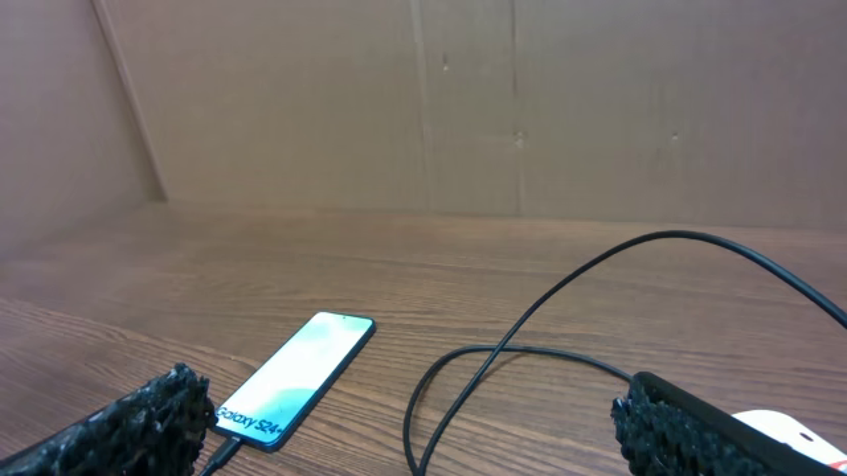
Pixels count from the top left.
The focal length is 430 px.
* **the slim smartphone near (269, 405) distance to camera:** 34.9 cm
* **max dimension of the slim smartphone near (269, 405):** 15.4 cm
